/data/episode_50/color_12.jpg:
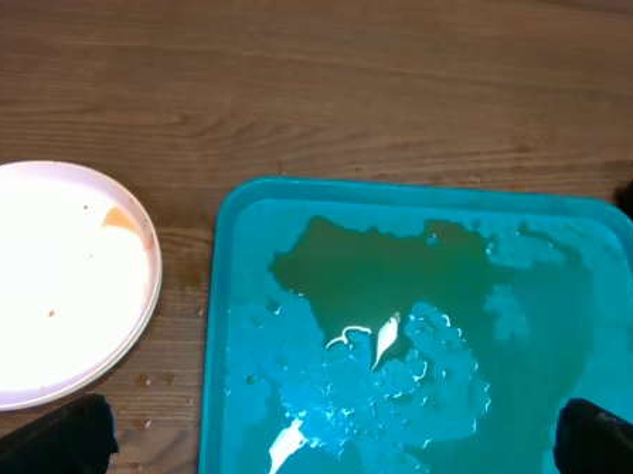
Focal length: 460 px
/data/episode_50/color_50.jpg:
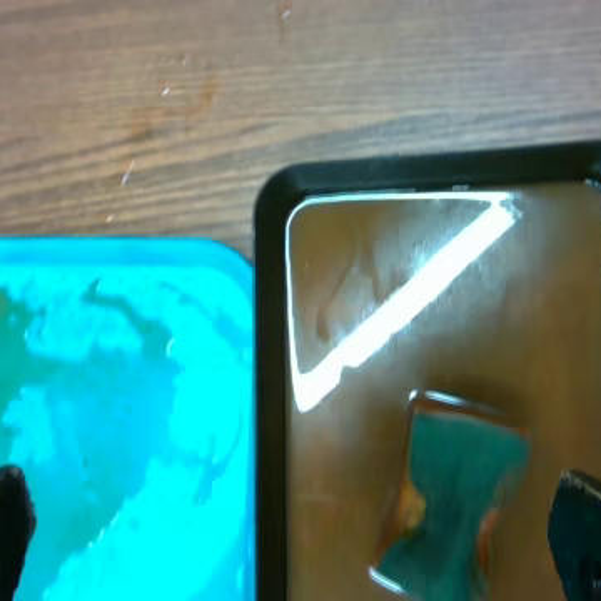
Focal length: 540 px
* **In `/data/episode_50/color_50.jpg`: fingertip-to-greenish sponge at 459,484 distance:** 0.187m
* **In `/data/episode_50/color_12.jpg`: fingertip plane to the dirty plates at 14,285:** 0.223m
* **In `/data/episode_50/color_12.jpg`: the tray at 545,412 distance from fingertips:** 0.341m
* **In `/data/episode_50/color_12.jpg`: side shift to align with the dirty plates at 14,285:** left by 0.237m
